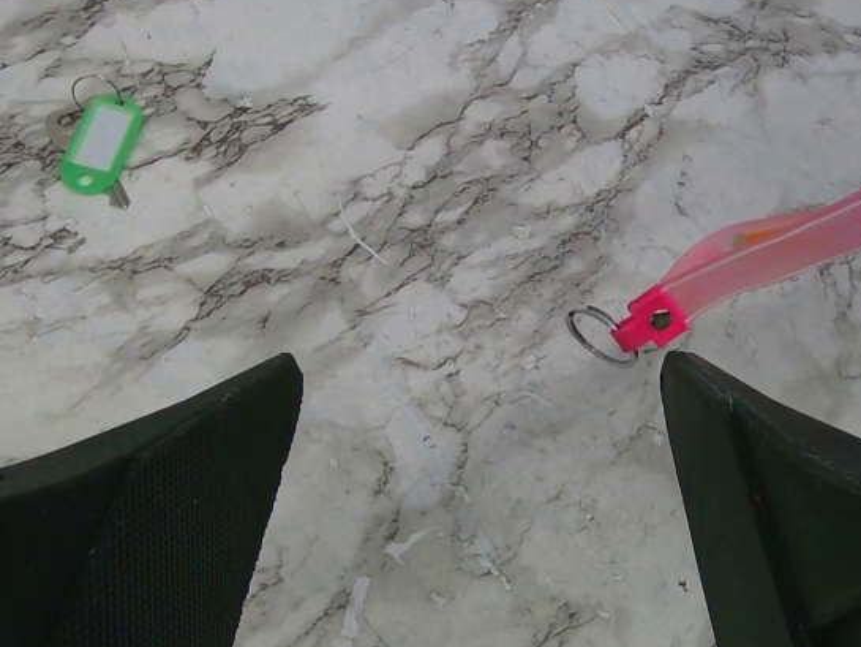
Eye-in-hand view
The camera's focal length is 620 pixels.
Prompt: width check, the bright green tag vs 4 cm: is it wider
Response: Nope.

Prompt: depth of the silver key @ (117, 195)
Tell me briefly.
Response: About 26.2 cm.

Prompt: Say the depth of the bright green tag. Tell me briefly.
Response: 26.6 cm.

